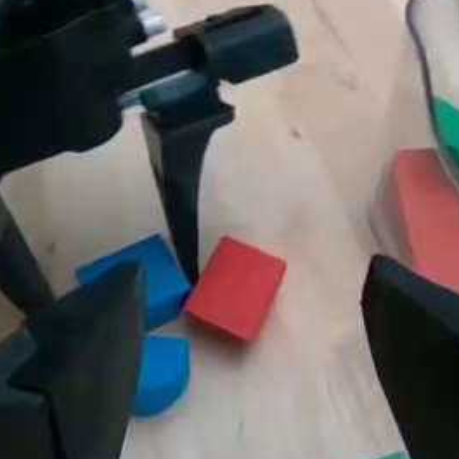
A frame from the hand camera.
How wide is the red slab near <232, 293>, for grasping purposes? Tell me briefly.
Looks like 1.2 inches.
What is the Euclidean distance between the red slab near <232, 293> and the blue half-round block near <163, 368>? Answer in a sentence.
They're about 1.6 inches apart.
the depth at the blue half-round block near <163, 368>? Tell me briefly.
Depth: 7.7 inches.
